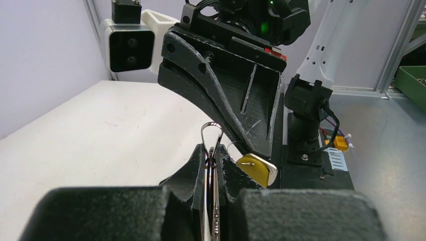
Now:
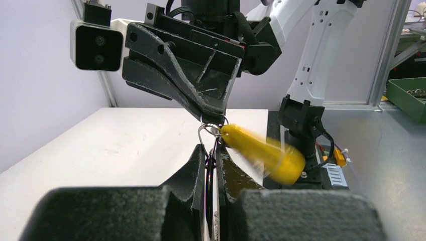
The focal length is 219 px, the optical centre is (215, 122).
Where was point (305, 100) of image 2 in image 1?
[316, 80]
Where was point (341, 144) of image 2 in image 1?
[344, 129]
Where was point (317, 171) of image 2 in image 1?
[319, 155]
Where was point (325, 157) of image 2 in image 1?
[327, 142]
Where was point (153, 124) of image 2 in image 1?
[154, 99]
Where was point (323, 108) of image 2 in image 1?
[331, 91]
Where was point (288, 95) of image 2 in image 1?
[298, 75]
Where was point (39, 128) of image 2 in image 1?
[37, 97]
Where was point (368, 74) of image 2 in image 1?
[379, 59]
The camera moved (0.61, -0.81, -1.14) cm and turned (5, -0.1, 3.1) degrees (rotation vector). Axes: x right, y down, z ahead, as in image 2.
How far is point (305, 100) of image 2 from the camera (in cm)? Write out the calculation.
In image 1: (316, 80)
Lens distortion: small
With the camera's turn undone = (316, 80) rotated by (-5, 0.1, -3.1) degrees = (313, 94)
Disparity in x = 313 - 305 = 8 px, too small to triangulate
Estimated depth ~ 43.1 cm
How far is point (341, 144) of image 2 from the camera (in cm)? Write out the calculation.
In image 1: (344, 129)
Lens distortion: small
With the camera's turn undone = (344, 129) rotated by (-5, 0.1, -3.1) degrees = (346, 141)
Disparity in x = 346 - 341 = 5 px, too small to triangulate
Estimated depth ~ 55.6 cm
